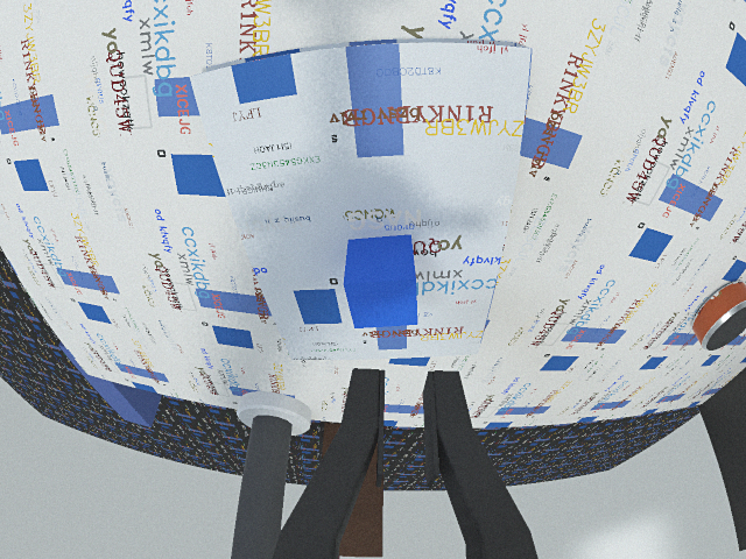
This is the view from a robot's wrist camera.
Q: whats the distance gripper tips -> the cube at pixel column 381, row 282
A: around 0.069 metres
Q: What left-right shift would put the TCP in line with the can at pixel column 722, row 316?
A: right 0.338 metres
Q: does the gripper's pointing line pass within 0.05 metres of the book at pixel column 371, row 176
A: yes
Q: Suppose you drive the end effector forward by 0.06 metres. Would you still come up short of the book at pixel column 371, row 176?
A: yes
